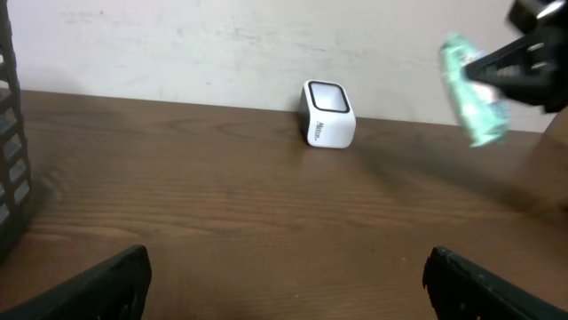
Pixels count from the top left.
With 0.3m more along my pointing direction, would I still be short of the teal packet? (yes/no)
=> No
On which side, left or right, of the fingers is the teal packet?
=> Right
